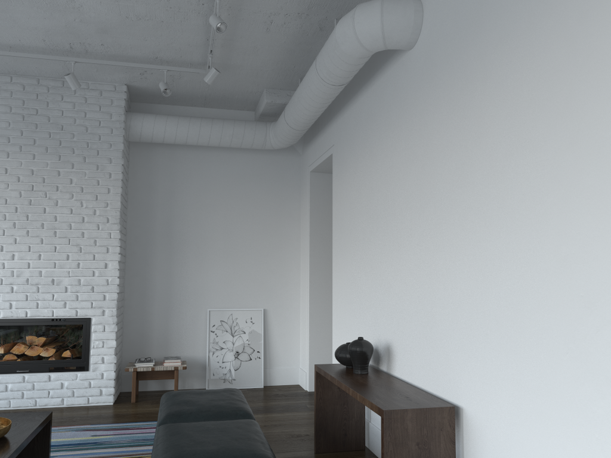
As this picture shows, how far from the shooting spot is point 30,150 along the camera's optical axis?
5.18m

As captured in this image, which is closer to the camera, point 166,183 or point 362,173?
point 362,173

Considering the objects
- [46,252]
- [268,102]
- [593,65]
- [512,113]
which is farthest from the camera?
[268,102]

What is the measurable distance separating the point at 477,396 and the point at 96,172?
14.0 ft

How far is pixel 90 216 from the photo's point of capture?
5.27 metres

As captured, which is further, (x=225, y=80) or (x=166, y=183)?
(x=166, y=183)

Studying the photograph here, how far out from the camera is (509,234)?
90.4 inches

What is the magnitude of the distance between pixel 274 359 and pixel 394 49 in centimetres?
385

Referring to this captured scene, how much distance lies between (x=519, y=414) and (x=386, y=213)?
69.6 inches

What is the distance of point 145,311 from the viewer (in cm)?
586

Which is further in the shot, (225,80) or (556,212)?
(225,80)

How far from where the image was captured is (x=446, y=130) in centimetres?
287

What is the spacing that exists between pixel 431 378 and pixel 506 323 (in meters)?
0.81

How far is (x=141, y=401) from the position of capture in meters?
5.32

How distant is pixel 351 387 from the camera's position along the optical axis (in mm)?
3060

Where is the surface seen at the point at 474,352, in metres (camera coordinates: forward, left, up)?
(2.54, -0.81, -0.60)

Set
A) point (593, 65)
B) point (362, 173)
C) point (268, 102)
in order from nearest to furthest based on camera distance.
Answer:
point (593, 65) < point (362, 173) < point (268, 102)

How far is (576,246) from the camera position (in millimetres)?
1907

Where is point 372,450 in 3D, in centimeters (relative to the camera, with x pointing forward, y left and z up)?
(381, -48, -160)

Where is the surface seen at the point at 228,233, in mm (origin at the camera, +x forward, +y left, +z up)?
(6146, 897, -52)

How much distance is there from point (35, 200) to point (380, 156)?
11.3 feet

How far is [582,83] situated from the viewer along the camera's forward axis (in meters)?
1.90

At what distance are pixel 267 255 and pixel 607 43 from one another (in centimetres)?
477
